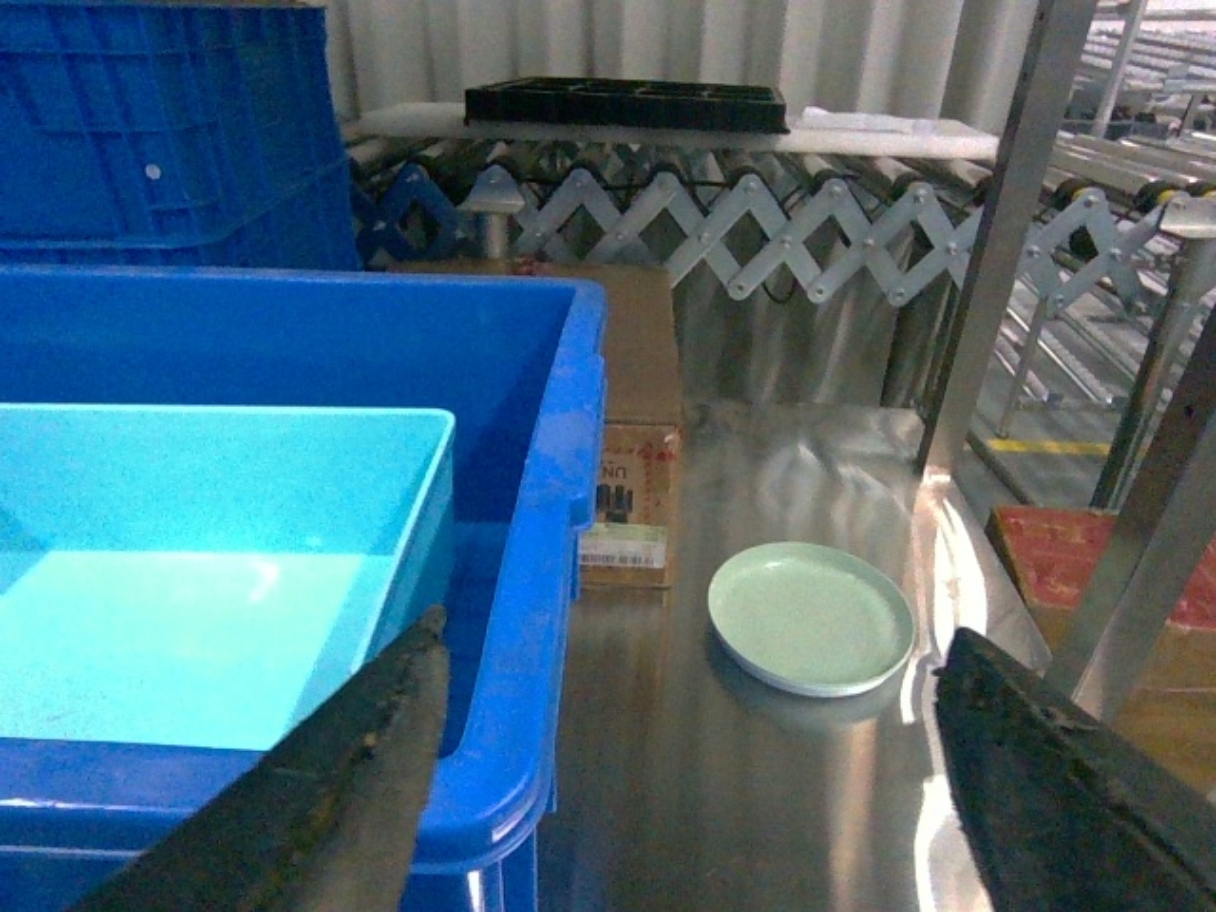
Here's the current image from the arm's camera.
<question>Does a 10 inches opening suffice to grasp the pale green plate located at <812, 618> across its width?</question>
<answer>yes</answer>
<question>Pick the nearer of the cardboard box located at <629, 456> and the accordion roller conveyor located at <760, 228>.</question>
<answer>The closer one is the cardboard box.</answer>
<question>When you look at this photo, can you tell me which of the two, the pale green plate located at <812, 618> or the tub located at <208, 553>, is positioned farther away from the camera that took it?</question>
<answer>The pale green plate sits farther back.</answer>
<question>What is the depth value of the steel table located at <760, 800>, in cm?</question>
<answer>About 56.6 centimeters from the camera.</answer>
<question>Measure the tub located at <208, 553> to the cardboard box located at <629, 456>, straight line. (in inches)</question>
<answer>~13.8 inches</answer>
